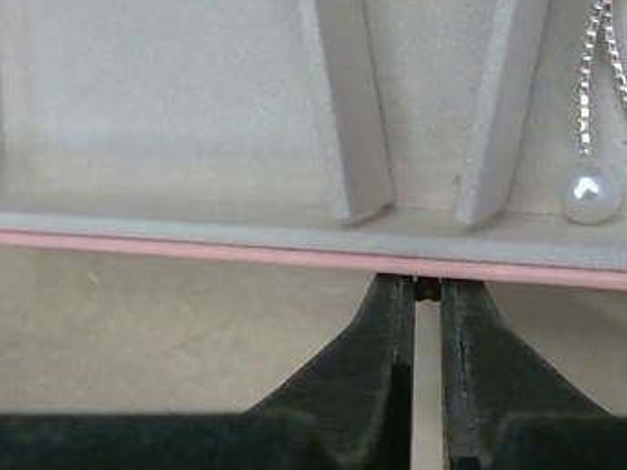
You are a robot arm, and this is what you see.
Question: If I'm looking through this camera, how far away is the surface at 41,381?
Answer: 0.212 metres

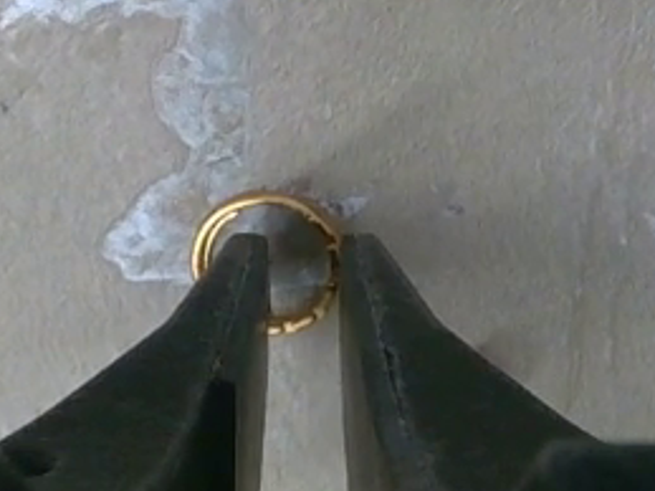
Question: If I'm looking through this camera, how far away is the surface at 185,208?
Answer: 0.155 metres

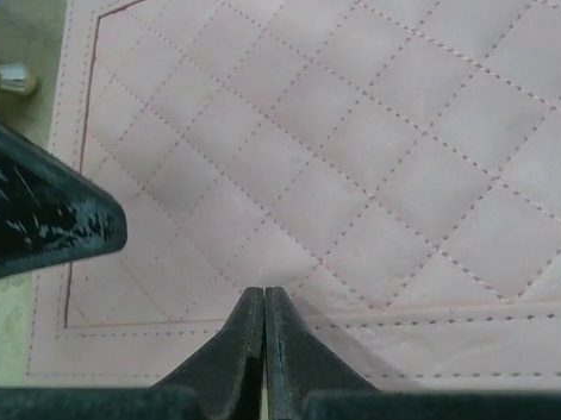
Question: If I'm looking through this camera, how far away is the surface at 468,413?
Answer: 0.032 metres

